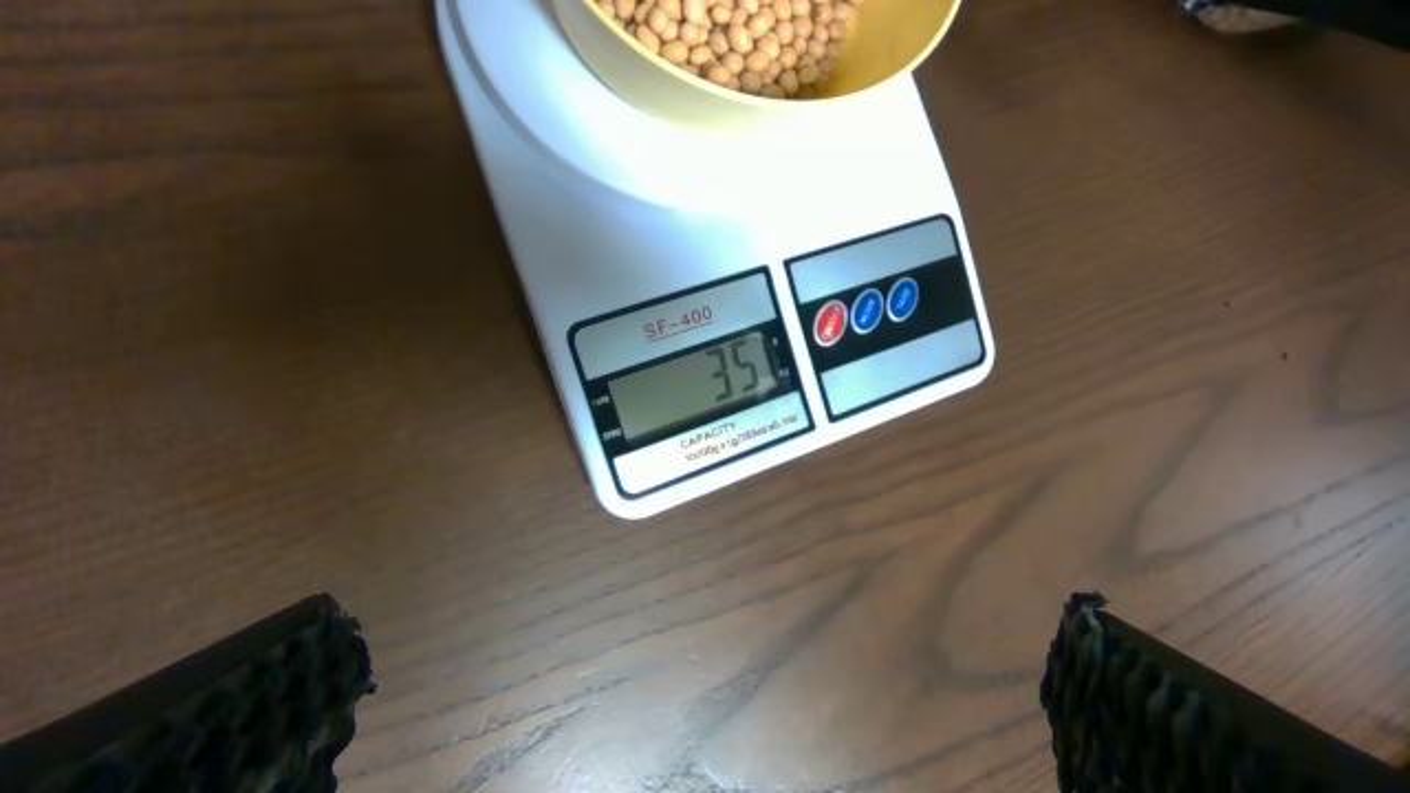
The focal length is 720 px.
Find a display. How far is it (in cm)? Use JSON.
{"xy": [717, 377], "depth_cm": 22.3}
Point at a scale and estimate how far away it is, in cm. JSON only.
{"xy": [745, 263], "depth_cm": 22.6}
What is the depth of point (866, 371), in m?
0.241
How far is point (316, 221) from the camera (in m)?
0.212
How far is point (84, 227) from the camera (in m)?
0.195
